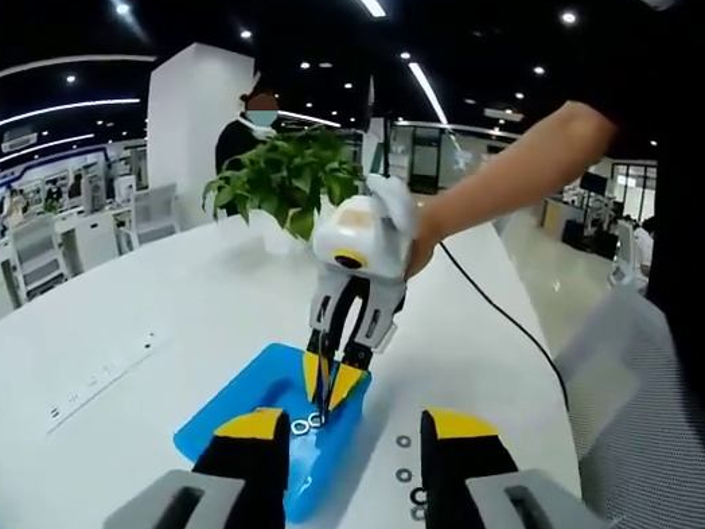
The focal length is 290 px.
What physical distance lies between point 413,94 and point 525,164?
5.431 m

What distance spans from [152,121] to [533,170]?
3.981m

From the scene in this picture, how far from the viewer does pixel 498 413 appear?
10.36 inches

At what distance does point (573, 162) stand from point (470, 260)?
0.566 metres

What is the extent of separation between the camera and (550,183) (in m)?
0.234

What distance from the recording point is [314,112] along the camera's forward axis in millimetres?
5184

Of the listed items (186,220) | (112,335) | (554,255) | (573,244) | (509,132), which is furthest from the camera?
(509,132)

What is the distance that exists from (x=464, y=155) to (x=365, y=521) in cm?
638.3

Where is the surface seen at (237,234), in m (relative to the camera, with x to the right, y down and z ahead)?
(-0.413, -0.111, 0.963)

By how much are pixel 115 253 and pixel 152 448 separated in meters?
2.525

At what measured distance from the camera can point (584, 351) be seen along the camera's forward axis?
296 millimetres

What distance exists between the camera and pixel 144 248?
2.732 ft

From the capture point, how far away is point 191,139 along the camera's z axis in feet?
8.778

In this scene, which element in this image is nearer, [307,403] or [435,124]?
[307,403]

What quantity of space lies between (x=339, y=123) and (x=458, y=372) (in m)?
5.825

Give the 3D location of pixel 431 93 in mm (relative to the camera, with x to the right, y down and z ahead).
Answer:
(1418, -3139, 4369)

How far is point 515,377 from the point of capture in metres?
0.318

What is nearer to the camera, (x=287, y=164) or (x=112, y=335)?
(x=112, y=335)

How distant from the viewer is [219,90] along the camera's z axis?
9.096ft

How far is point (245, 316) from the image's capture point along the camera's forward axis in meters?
0.453

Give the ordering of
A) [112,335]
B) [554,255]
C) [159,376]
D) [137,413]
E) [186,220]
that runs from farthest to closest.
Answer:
[554,255]
[186,220]
[112,335]
[159,376]
[137,413]

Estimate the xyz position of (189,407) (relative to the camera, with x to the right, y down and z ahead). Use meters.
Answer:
(-0.190, 0.161, 0.257)
